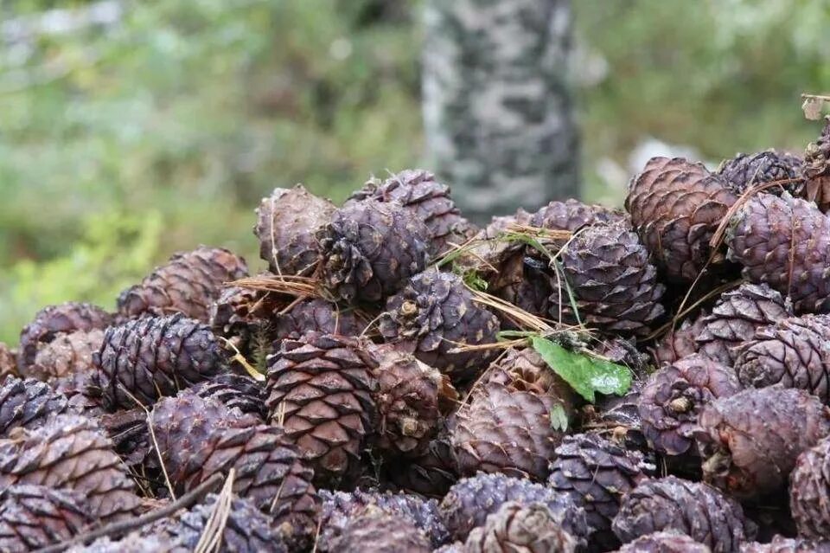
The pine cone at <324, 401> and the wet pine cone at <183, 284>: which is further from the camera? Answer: wet pine cone
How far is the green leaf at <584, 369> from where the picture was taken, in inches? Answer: 30.0
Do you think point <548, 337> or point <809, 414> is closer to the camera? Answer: point <809, 414>
